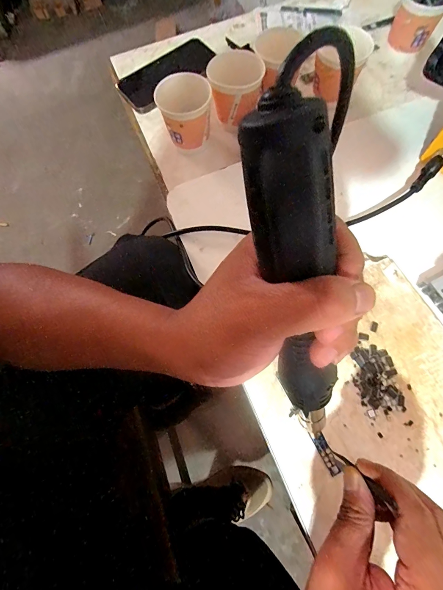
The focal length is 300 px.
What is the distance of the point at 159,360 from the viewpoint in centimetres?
19.3

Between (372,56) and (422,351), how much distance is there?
46.8 centimetres

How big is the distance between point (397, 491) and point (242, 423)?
0.77 meters

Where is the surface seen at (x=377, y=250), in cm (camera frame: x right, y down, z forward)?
(18.1, -5.2, 35.4)

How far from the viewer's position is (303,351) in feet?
0.60

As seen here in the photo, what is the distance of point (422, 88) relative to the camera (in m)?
0.45

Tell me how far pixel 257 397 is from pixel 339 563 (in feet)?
0.43

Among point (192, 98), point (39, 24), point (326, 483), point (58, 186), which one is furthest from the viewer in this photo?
point (39, 24)

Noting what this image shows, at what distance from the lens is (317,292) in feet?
0.43

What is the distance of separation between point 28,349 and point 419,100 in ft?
1.91

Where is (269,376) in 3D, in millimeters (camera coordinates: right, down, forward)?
(49, 81, 305)

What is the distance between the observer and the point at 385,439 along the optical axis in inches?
11.12

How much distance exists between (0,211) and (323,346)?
1496mm

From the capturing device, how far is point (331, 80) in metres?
0.41

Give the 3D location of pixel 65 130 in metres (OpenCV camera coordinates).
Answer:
(-0.682, -0.717, 1.323)

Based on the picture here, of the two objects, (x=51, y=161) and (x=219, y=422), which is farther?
(x=51, y=161)

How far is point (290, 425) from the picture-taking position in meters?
0.29

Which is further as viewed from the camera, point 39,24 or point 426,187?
point 39,24

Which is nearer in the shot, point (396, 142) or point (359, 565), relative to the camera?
point (359, 565)

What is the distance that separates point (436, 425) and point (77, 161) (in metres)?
1.48

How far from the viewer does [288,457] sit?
0.28 meters

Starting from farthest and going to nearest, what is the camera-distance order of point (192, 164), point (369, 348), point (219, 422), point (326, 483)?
point (219, 422)
point (192, 164)
point (369, 348)
point (326, 483)

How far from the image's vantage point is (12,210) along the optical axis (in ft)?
4.10
